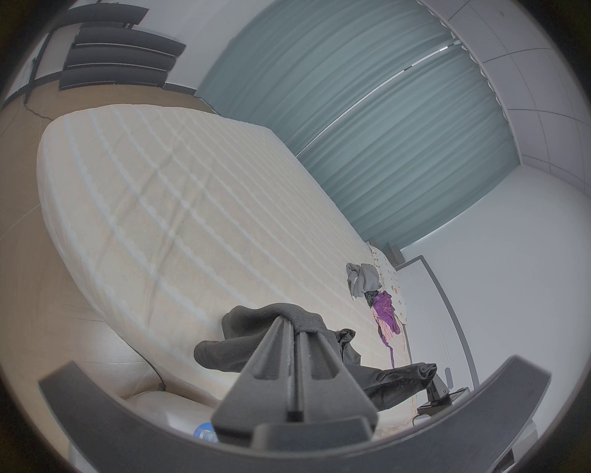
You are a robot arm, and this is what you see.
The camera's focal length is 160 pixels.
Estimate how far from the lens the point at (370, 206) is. 168 cm
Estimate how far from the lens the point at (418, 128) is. 113 cm
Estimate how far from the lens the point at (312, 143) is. 149 cm
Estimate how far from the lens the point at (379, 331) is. 71 cm
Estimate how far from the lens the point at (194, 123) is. 47 cm
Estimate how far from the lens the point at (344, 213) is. 180 cm
